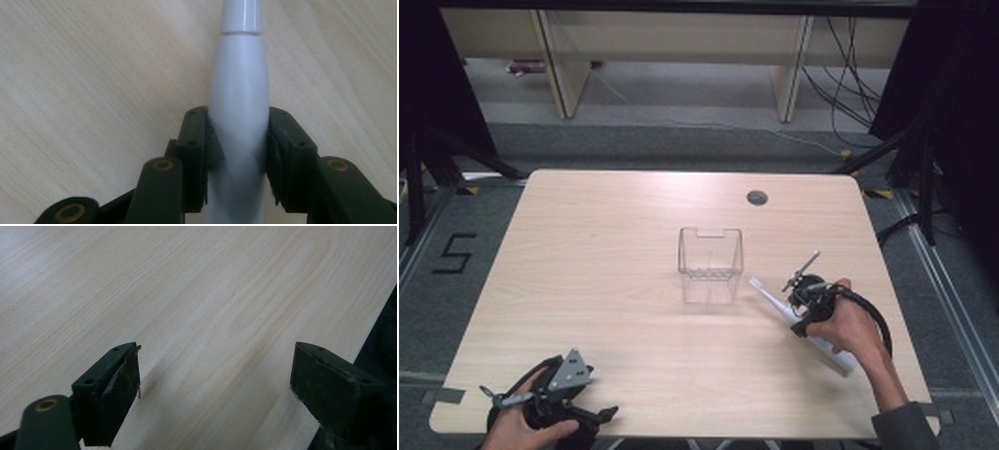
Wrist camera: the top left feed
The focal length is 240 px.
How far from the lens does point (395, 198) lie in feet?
0.43

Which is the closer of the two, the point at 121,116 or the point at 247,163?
the point at 247,163

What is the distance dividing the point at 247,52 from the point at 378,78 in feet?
0.30

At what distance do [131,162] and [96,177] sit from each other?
0.065ft

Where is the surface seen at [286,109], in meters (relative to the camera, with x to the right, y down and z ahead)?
(0.047, -0.001, 0.126)

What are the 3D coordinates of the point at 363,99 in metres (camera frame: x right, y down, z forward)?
(0.089, -0.007, 0.126)

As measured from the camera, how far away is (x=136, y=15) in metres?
0.12

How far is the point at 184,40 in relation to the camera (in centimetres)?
12.3

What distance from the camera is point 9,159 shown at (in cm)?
13.0

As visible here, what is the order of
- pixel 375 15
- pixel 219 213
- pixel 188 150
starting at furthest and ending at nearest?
pixel 375 15, pixel 219 213, pixel 188 150

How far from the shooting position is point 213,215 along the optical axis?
0.09m

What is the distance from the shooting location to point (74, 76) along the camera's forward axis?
125 mm

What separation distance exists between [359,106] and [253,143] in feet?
0.27

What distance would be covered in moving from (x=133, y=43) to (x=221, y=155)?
7.5cm

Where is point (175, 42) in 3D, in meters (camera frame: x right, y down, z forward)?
(-0.011, -0.035, 0.124)

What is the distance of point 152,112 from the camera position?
0.13 m

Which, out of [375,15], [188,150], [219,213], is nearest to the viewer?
[188,150]

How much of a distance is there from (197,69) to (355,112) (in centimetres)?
8.9

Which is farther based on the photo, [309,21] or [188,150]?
[309,21]

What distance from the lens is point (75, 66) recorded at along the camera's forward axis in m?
0.12

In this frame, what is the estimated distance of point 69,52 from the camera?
0.408 ft

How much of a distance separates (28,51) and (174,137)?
0.08 metres

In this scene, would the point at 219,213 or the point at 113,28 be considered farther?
the point at 113,28
